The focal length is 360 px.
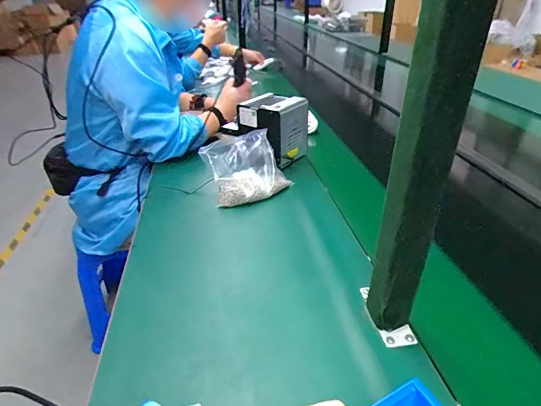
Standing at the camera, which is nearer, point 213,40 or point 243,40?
point 213,40

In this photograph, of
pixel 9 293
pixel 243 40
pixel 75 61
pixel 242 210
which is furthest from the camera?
pixel 243 40

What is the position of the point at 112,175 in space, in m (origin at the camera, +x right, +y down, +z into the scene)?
(-0.439, -0.076, 0.998)

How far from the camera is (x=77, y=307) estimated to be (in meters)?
1.546

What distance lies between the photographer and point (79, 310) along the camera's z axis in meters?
1.535

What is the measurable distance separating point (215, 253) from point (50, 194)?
1736 mm

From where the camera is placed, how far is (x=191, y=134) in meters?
0.948

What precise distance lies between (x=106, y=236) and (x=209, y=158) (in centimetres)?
47.4

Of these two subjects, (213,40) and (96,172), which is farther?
(213,40)

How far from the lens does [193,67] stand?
166.9cm

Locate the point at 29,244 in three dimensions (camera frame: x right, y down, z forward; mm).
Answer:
(-1177, 202, 1752)

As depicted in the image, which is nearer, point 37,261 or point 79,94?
point 79,94

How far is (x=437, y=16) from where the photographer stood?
0.293 metres

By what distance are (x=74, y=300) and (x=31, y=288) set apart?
0.815 feet

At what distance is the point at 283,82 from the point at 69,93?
116.1 centimetres

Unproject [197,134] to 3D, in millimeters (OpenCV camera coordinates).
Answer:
(-198, -184, 969)

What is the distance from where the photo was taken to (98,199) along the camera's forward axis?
993mm

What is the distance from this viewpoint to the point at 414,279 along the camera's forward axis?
41.8 cm

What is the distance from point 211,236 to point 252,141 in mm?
247

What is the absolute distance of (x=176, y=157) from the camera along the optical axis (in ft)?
3.143

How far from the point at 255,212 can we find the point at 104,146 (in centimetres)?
47.2

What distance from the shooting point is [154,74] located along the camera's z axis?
90.9 cm

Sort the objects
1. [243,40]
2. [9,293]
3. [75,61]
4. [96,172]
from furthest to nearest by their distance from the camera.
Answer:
[243,40]
[9,293]
[96,172]
[75,61]
